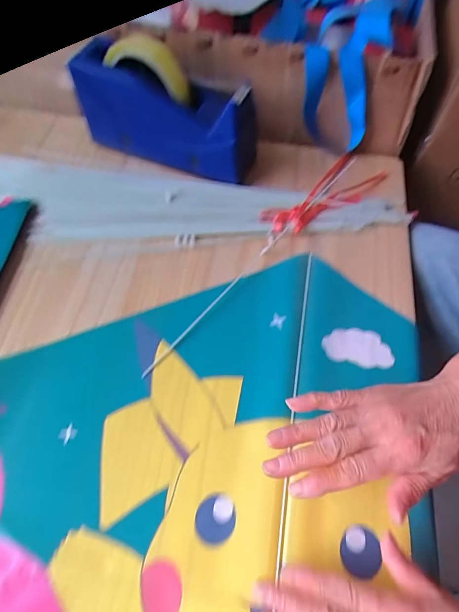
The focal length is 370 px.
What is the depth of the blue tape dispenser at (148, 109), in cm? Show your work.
Endpoints: (68, 70), (257, 137)
Actual span ≈ 23.3 cm
Apparent span = √((257 - 68)² + (137 - 70)²) = 201 px
Distance = focal length · actual span / apparent span = 370 · 23.3 / 201 = 42.9 cm
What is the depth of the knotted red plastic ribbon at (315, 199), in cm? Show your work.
Endpoints: (260, 256), (381, 172)
Actual span ≈ 17.7 cm
Apparent span = √((381 - 260)² + (256 - 172)²) = 147 px
Distance = focal length · actual span / apparent span = 370 · 17.7 / 147 = 44.6 cm
